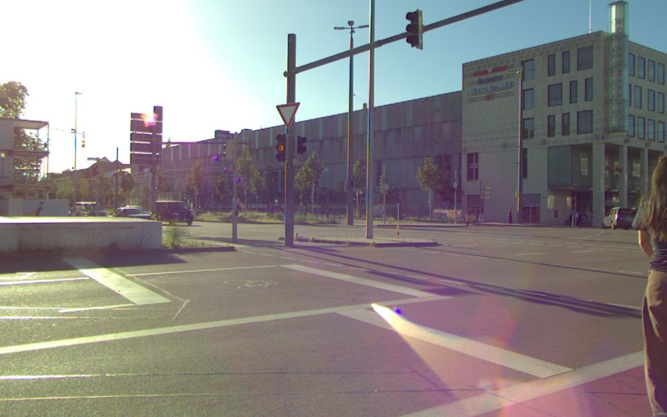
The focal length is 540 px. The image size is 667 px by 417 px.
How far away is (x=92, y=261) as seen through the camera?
1040cm

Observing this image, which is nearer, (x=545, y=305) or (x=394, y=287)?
(x=545, y=305)

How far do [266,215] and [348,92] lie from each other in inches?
506

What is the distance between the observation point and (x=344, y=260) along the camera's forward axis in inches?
479

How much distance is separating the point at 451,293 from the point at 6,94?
66.1m

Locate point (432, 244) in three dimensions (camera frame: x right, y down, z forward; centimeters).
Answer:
(305, 108, 1740)

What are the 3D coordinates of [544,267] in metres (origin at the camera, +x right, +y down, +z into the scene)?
(4.53, 1.23, 12.41)

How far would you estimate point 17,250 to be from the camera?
35.6 feet

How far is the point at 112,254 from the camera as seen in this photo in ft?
38.0

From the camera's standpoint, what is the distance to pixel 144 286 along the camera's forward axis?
7976 mm

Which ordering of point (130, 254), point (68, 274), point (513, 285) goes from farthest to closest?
point (130, 254) > point (513, 285) > point (68, 274)

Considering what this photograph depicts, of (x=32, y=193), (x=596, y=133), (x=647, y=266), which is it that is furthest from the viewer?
(x=596, y=133)

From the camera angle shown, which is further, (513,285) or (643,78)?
(643,78)

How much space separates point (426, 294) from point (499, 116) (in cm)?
6825

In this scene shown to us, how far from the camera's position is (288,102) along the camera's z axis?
16.1 meters

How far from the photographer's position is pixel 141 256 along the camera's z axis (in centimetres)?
1144

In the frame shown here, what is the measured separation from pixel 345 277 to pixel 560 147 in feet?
209

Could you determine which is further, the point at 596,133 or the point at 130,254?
the point at 596,133

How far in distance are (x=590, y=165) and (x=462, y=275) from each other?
60.2 metres

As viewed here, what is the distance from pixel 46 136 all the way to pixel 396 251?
134 feet

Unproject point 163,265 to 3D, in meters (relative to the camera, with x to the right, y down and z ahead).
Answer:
(-3.34, 1.08, 10.23)

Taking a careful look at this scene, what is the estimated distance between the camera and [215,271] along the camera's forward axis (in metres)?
9.65

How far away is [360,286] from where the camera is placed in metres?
8.95
